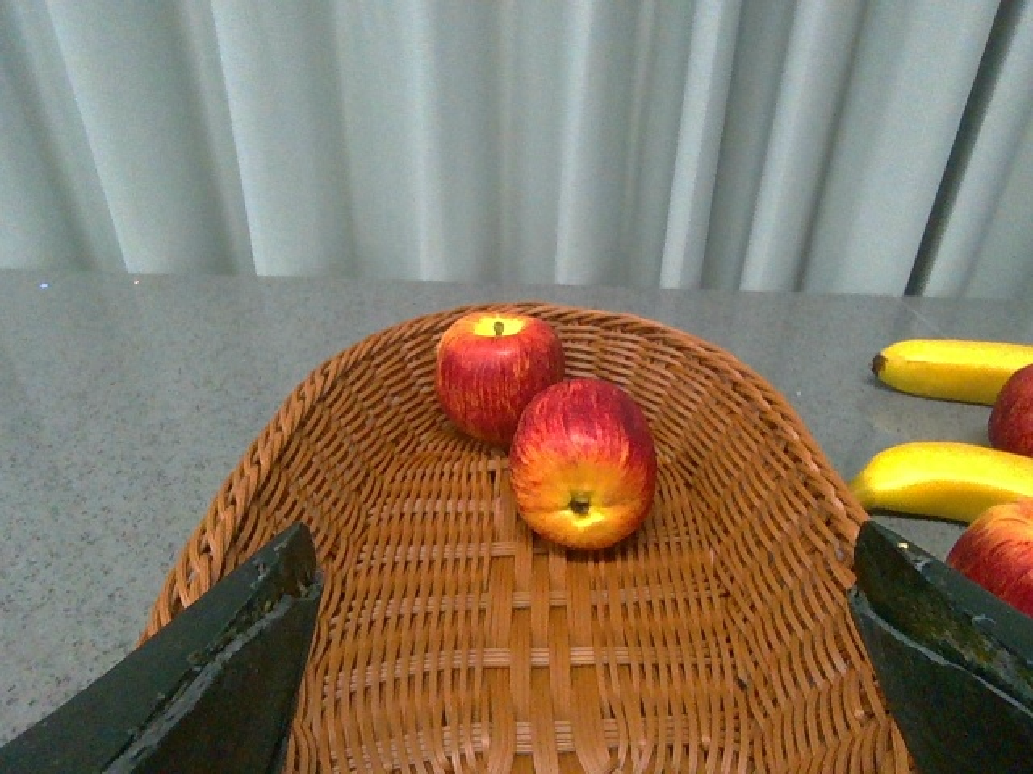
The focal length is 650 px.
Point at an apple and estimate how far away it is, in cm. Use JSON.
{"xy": [583, 455], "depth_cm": 26.1}
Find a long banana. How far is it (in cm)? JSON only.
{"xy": [953, 370], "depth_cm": 42.8}
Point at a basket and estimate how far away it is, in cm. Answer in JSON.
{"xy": [698, 645], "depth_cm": 24.8}
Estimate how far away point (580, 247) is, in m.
0.617
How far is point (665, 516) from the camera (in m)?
0.314
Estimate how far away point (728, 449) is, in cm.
31.4
